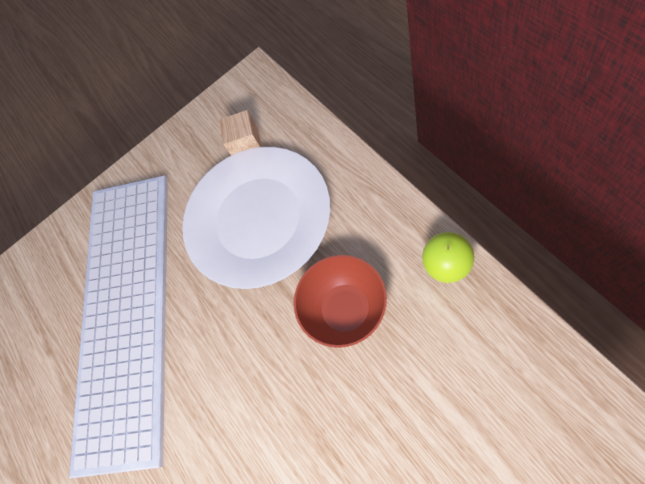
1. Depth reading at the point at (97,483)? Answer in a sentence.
The scene depth at the point at (97,483) is 65.4 centimetres.
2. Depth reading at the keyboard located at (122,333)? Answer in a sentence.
The scene depth at the keyboard located at (122,333) is 70.8 centimetres.
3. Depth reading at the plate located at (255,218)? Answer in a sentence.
The scene depth at the plate located at (255,218) is 74.4 centimetres.
